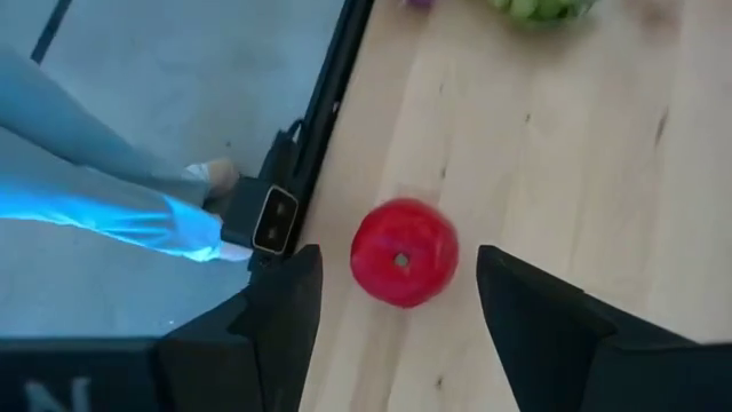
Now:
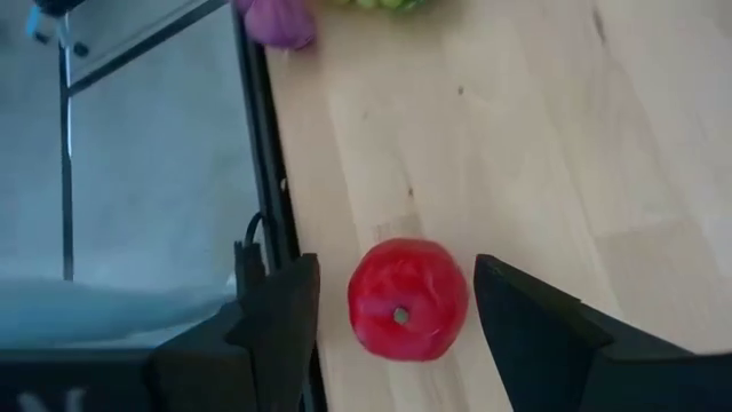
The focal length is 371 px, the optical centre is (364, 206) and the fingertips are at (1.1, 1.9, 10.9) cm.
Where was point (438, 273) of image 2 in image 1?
[446, 243]
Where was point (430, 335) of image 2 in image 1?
[415, 287]
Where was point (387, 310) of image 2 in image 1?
[391, 251]
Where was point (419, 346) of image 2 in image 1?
[400, 290]
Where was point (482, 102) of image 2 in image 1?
[538, 135]
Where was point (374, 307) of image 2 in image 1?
[381, 244]
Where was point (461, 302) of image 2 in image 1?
[449, 274]
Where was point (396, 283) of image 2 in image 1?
[410, 234]
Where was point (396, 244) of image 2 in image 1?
[418, 204]
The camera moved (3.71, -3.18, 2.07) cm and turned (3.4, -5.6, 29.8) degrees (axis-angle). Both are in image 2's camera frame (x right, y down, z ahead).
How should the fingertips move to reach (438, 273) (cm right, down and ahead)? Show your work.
In image 1: (446, 243)
Lens distortion: small
Corrected for the turn = (446, 243) rotated by (-3.4, 5.6, -29.8) degrees = (497, 209)
Disparity in y = 209 - 273 = -64 px
Pixels from centre = 209 - 206 = 3 px
Depth = (focal length · move down - pixels from centre · move ahead) / disparity = (371 · (-3.18) - 3 · 2.07) / (-64) = (-1179.78 - 6.21) / (-64) = -1185.99 / (-64) = 18.5 cm
Right of the camera = (x - centre x) · depth / focal length = (438 - 364) · 18.5 / 371 = 3.7 cm
Down from the camera = (y - centre y) · depth / focal length = (273 - 206) · 18.5 / 371 = 3.3 cm
Offset = (right, down, depth) - fingertips = (3.7, 3.3, 18.5) - (1.1, 1.9, 10.9) = (2.6, 1.4, 7.6) cm
Between the fingers? no
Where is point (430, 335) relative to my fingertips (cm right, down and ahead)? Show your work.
In image 1: (415, 287)
Lens distortion: small
Corrected for the turn = (415, 287) rotated by (-3.4, 5.6, -29.8) degrees = (493, 265)
Disparity in y = 265 - 335 = -70 px
Pixels from centre = 265 - 206 = 59 px
Depth = (focal length · move down - pixels from centre · move ahead) / disparity = (371 · (-3.18) - 59 · 2.07) / (-70) = (-1179.78 - 122.13) / (-70) = -1301.91 / (-70) = 18.6 cm
Right of the camera = (x - centre x) · depth / focal length = (430 - 364) · 18.6 / 371 = 3.3 cm
Down from the camera = (y - centre y) · depth / focal length = (335 - 206) · 18.6 / 371 = 6.5 cm
Offset = (right, down, depth) - fingertips = (3.3, 6.5, 18.6) - (1.1, 1.9, 10.9) = (2.2, 4.6, 7.7) cm
Between the fingers? no
